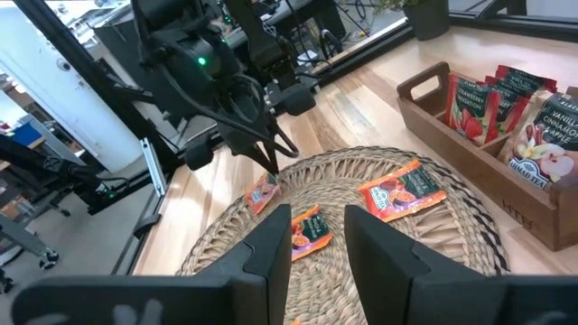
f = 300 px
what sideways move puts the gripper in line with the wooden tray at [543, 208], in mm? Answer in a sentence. Compared with the fingertips, the wooden tray sits off to the side by 159 mm right.
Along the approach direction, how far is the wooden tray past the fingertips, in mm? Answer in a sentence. The remaining forward travel before the fingers are even with the wooden tray is 78 mm.
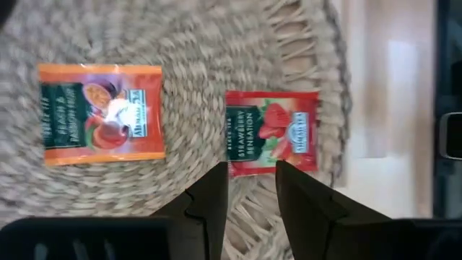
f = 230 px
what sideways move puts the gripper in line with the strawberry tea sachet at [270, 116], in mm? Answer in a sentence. Compared with the fingertips, the strawberry tea sachet at [270, 116] sits off to the side by 20 mm right.
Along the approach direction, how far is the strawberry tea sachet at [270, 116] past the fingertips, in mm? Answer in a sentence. The remaining forward travel before the fingers are even with the strawberry tea sachet at [270, 116] is 84 mm.
